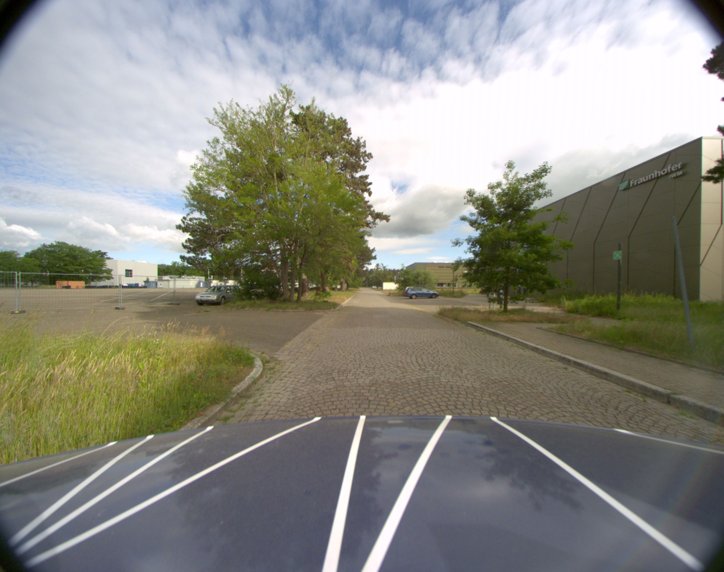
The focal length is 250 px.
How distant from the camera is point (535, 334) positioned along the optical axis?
826cm

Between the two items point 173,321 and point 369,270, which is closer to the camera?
point 173,321

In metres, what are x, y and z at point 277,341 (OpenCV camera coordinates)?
(-2.62, 1.60, 7.77)

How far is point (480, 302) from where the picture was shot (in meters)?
24.1

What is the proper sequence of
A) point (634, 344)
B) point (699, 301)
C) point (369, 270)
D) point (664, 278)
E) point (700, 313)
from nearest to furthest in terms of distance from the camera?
point (634, 344) < point (700, 313) < point (699, 301) < point (664, 278) < point (369, 270)

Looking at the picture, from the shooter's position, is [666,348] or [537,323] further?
[537,323]

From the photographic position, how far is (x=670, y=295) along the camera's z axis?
1388cm

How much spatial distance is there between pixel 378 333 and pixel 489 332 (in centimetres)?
386

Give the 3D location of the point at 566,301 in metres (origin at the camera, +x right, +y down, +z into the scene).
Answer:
(13.86, 0.89, 17.32)

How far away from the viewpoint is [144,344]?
196 inches

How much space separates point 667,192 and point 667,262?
453cm

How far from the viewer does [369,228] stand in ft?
62.8

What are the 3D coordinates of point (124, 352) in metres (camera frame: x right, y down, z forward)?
(-3.98, 1.06, 4.25)

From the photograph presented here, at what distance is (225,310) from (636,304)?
921 inches

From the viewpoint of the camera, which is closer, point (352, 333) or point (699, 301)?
point (352, 333)

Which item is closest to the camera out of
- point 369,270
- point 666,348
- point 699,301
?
point 666,348

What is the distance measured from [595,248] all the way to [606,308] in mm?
11343

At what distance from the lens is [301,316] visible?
44.8ft

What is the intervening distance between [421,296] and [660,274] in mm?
20347

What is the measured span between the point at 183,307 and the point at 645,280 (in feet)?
104

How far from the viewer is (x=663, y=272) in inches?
643

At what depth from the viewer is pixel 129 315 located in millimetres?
12976

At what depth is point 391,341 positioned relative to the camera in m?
7.51
